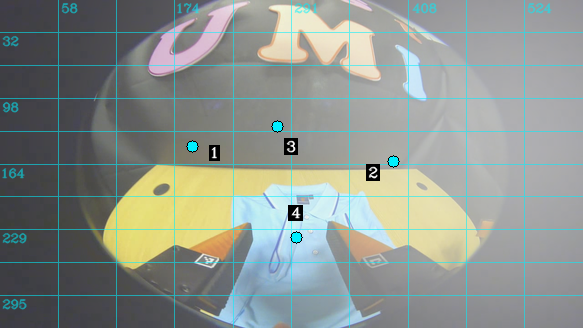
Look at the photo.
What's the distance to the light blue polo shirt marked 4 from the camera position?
Approx. 20 cm.
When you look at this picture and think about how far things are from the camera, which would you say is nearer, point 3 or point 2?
Point 3.
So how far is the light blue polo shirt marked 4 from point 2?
Approx. 47 cm.
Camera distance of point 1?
Approx. 32 cm.
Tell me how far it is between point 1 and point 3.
Approx. 23 cm.
